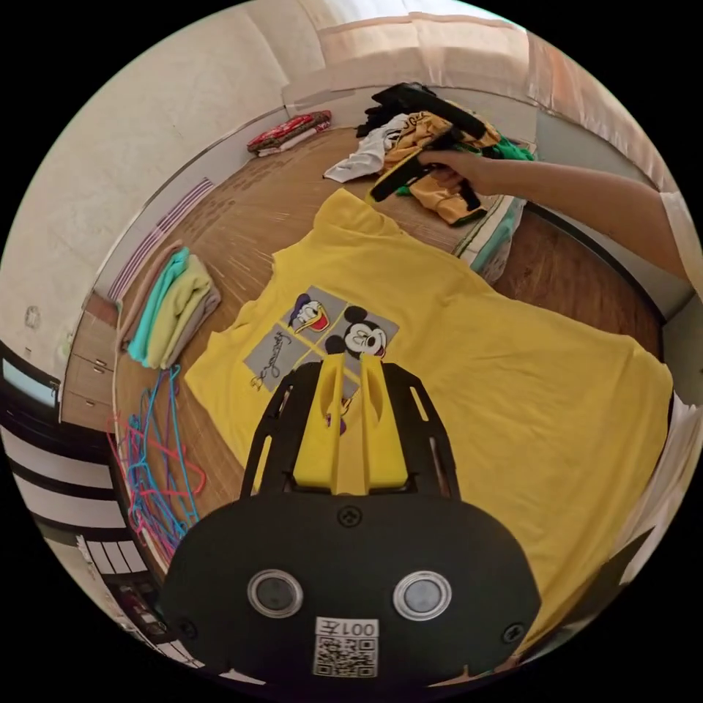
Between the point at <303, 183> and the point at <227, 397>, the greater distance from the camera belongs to the point at <303, 183>.
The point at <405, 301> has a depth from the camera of 28 centimetres.
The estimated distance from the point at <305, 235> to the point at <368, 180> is 30 centimetres.
